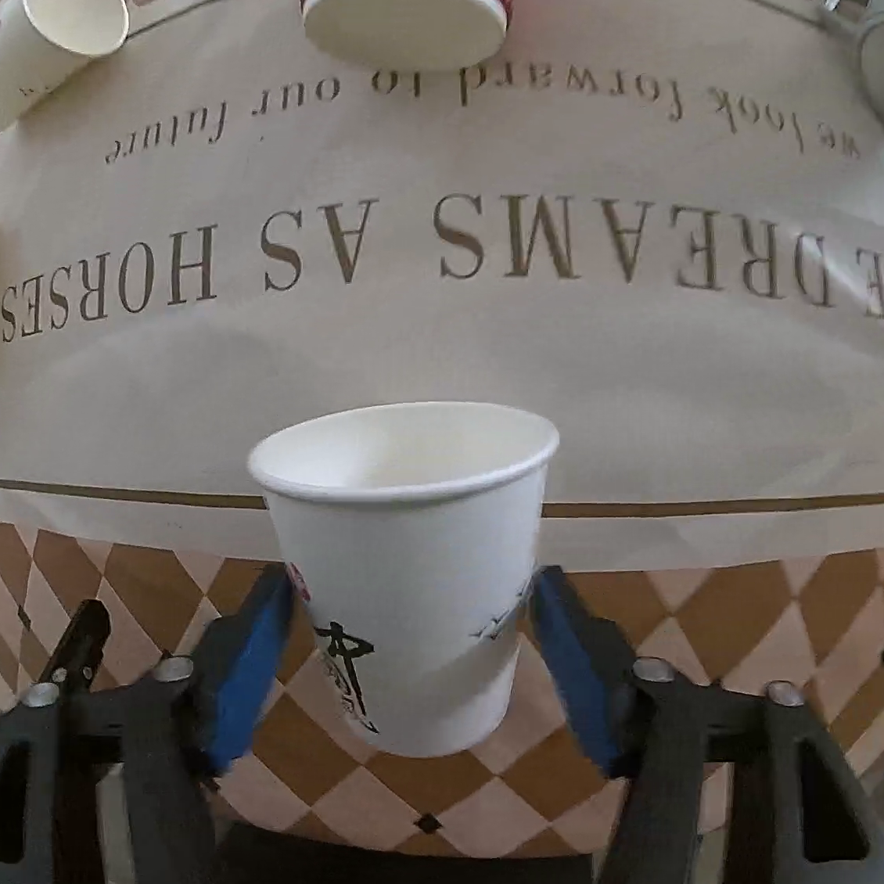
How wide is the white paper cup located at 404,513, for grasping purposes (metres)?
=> Around 0.055 metres across.
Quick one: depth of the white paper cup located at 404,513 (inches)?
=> Around 3.3 inches.
